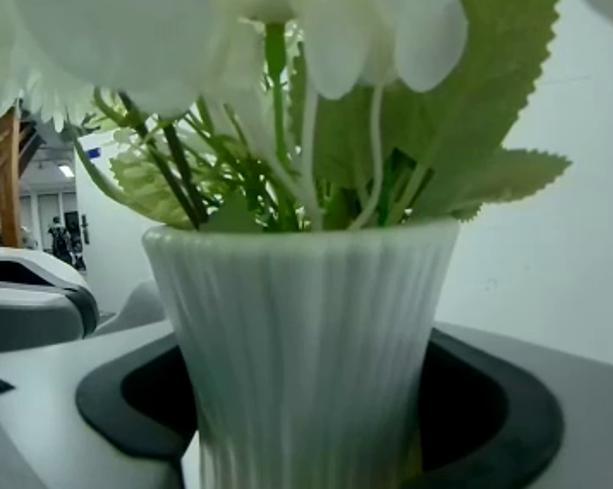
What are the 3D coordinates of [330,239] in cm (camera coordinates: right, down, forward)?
(0.4, -0.1, 4.9)

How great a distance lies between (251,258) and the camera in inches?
2.02

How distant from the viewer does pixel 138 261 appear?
8.533 ft

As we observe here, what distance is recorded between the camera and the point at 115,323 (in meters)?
0.868

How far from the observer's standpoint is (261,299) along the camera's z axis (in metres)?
0.054

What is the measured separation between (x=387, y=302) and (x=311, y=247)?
22 millimetres

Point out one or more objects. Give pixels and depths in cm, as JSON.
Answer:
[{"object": "white ribbed vase", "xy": [304, 400], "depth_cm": 6.3}]

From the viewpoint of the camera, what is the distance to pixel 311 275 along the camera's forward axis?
51 millimetres

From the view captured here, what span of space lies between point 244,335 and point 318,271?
2.4 centimetres

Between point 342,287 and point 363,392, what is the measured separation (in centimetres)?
3.2

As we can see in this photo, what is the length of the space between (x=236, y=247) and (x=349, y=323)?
0.095 feet

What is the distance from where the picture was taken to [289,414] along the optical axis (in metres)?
0.065

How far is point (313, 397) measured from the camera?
62 mm

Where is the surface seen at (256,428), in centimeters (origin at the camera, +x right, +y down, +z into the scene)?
(-1.4, 5.2, 6.8)

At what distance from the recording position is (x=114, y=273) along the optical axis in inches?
107.20
